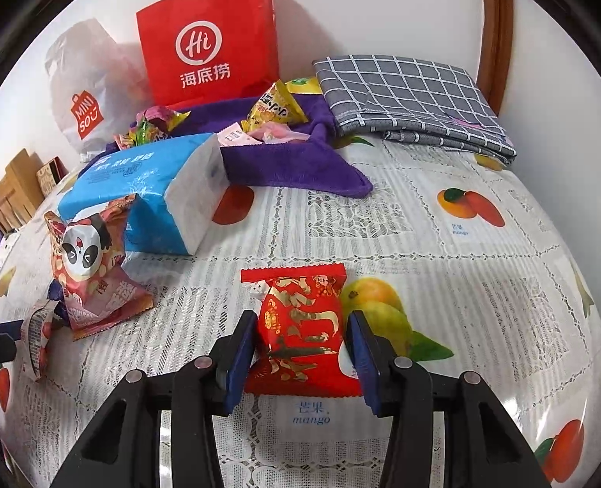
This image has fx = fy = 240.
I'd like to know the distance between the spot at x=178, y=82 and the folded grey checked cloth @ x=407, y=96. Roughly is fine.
about 39cm
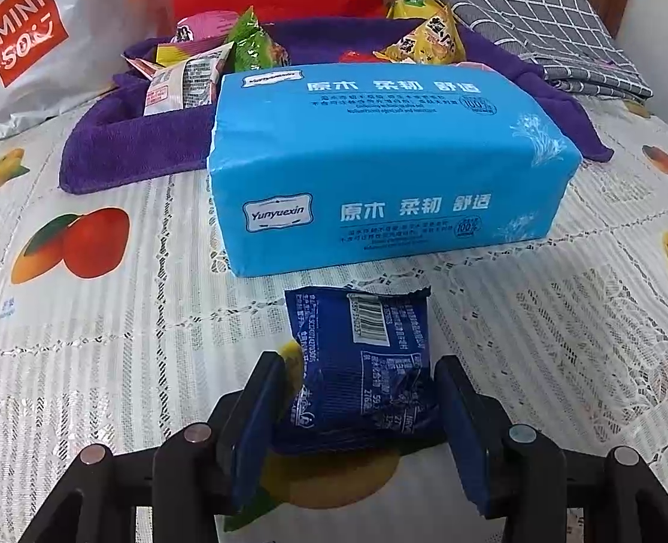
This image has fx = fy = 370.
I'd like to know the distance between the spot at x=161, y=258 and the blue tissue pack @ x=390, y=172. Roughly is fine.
about 11cm
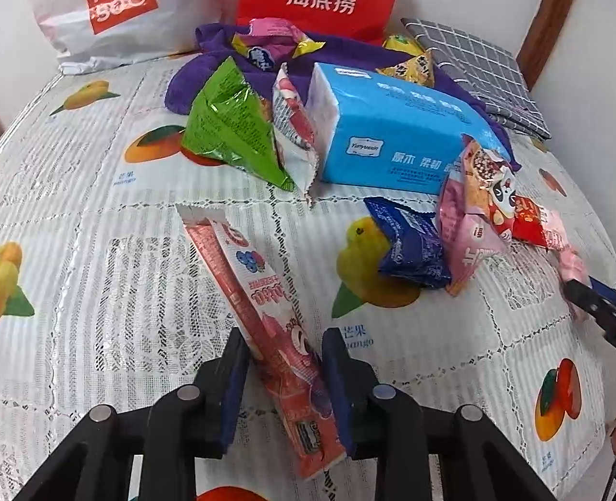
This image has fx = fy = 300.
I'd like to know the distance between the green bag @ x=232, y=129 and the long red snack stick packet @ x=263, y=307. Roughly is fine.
about 11cm
